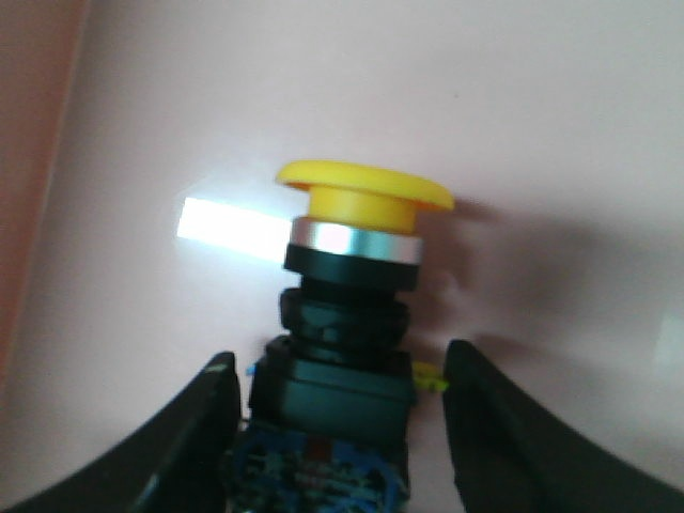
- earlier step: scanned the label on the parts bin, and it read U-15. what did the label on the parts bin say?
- it said U-15
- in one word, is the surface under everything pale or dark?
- pale
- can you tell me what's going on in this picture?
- a black gripper is around a dark part with a yellow cap and a silver ring, over a pale, shiny surface.
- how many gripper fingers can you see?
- two
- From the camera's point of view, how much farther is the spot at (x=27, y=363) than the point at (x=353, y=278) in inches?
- 1.9 inches
